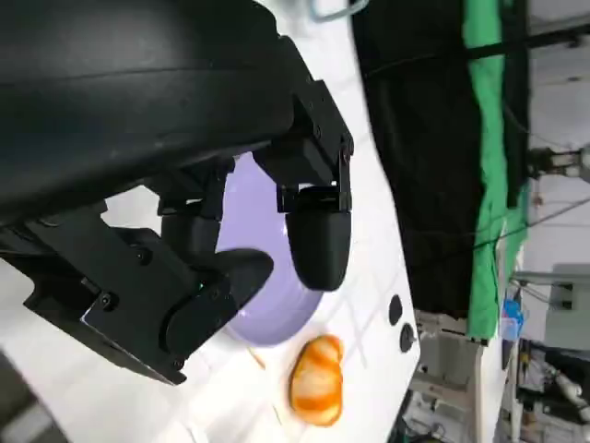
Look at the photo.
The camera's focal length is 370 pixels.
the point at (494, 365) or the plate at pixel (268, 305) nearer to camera plate at pixel (268, 305)
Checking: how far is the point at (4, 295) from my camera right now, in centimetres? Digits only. 20.1
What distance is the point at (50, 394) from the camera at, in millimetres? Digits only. 218
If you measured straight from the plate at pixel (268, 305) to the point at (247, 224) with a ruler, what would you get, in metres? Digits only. 0.089
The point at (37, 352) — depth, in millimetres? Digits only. 213
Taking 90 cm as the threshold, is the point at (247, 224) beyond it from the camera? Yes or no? no
